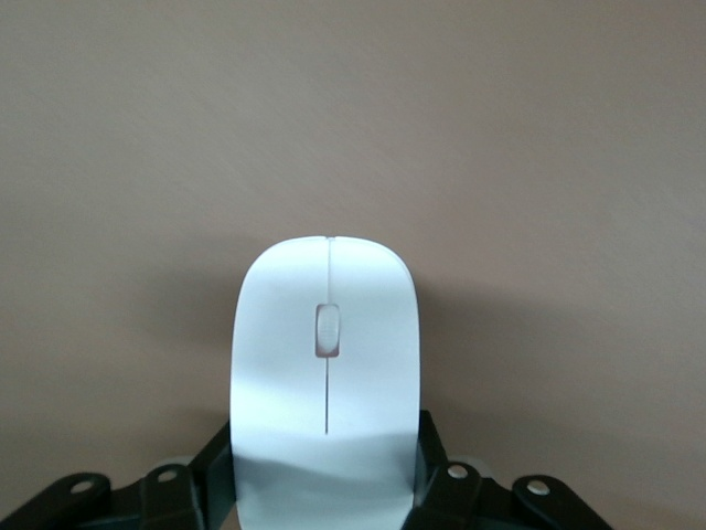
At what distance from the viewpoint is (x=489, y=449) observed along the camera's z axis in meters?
0.200

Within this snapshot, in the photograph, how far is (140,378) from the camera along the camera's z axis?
0.611ft

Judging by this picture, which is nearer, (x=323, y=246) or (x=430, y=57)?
(x=323, y=246)

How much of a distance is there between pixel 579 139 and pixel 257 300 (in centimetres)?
15.6

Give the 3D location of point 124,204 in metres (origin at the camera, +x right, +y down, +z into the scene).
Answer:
(-0.097, -0.027, 0.178)

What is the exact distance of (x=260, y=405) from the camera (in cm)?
12.5

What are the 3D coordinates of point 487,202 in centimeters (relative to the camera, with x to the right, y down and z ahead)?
(5.7, -3.0, 18.8)

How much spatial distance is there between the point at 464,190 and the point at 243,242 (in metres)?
0.098

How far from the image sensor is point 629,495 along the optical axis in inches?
8.17

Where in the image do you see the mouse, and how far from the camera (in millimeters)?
(328, 366), 126 millimeters

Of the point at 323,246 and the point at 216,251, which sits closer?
the point at 323,246

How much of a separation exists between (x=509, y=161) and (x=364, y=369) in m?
0.116

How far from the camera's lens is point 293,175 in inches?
7.13

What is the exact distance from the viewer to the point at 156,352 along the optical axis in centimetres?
18.5

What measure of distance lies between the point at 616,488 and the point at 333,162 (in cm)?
20.6

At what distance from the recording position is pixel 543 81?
18.3cm

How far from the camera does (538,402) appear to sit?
19.9cm
